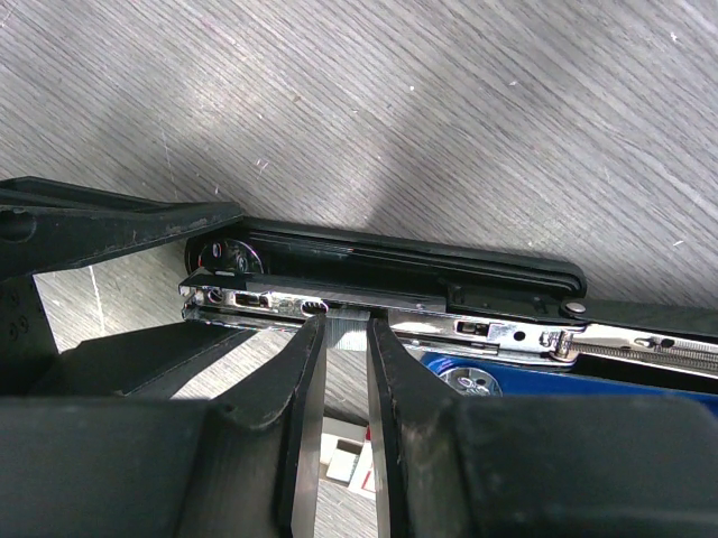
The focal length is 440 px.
<question>Depth-wise, point (530, 283) or point (302, 397): which comes first? Format: JSON</question>
<answer>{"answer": "point (302, 397)"}</answer>
<question>How far into the scene is point (625, 28), counting from the camera, in cm? Format: JSON</question>
<answer>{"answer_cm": 13.0}</answer>
<question>the depth at point (268, 111), in cm? Format: JSON</question>
<answer>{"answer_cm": 16.1}</answer>
<question>Which is closer: point (569, 330), point (269, 212)? Format: JSON</question>
<answer>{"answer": "point (569, 330)"}</answer>
<question>At what distance from the camera does point (420, 182) appear, in cm? Format: JSON</question>
<answer>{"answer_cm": 16.1}</answer>
